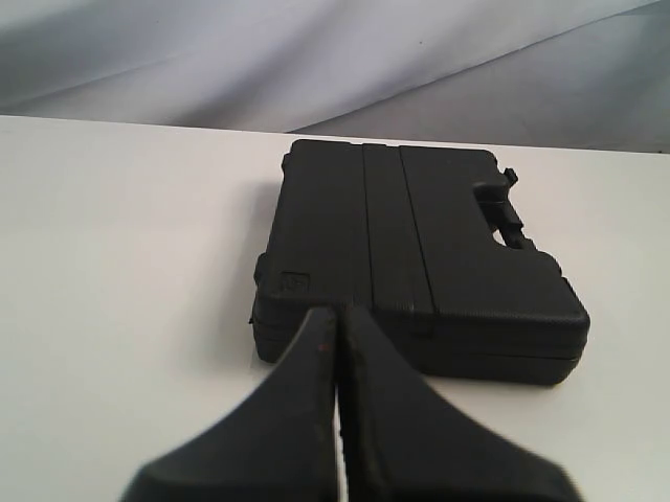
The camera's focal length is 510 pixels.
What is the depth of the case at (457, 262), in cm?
36.2
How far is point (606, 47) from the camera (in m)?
0.922
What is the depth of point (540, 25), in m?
0.900
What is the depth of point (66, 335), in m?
0.366
